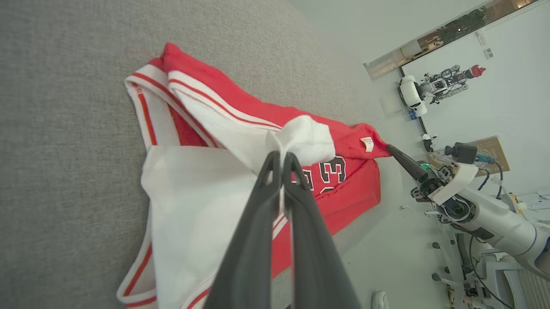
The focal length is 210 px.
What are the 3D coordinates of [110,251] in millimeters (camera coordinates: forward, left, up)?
(125, 101, -64)

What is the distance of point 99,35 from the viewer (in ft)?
0.489

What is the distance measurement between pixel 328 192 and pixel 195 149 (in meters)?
0.205

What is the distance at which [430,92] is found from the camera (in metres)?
2.957

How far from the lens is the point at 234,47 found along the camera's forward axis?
25.2 centimetres

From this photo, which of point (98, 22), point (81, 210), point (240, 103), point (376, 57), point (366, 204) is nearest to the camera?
point (81, 210)

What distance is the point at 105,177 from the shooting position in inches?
5.18

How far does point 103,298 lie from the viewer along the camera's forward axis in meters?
0.118

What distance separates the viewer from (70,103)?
0.127 m

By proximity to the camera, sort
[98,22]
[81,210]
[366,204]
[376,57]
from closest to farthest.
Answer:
[81,210]
[98,22]
[366,204]
[376,57]

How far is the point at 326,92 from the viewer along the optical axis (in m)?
0.404

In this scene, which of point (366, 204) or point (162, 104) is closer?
point (162, 104)

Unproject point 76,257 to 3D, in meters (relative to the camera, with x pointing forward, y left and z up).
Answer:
(0.113, 0.113, -0.063)

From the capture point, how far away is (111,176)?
0.134 m

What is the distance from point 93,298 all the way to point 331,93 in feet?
1.388

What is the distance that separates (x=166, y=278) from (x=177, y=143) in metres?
0.098

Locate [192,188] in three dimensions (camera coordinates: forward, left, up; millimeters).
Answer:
(164, 64, -32)

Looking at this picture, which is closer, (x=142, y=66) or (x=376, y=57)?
(x=142, y=66)

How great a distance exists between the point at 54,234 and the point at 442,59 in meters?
4.018

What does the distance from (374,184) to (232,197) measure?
14.32 inches

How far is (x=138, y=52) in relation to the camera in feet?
0.547

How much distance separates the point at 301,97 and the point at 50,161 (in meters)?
0.290

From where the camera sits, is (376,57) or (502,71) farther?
(502,71)
